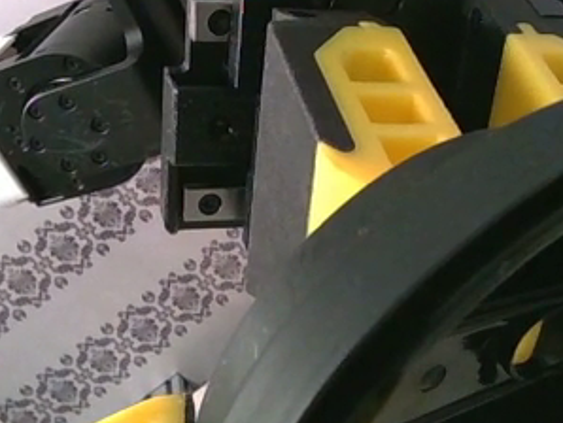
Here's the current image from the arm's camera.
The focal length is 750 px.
Depth difference? the spot at pixel [33, 136] vs. the spot at pixel [272, 176].
Options: 2.7 in | 5.0 in | 9.1 in
5.0 in
How far away from the viewer does the spot at pixel [155, 176] sit?
Options: 64.8 in | 30.3 in | 6.6 in | 14.2 in
30.3 in
i need the depth for the spot at pixel [492, 236]
Options: 1.6 in | 2.4 in | 1.1 in
2.4 in
Of the two, the spot at pixel [560, 59] and the spot at pixel [53, 208], which one is farther back?
Options: the spot at pixel [53, 208] | the spot at pixel [560, 59]
the spot at pixel [53, 208]
How much is the distance from the spot at pixel [272, 176] to the spot at pixel [492, 236]?
Options: 1.6 in | 3.0 in
3.0 in
Please tell me the depth of the spot at pixel [95, 376] as seen from the camera.
Options: 18.3 in | 33.3 in
33.3 in
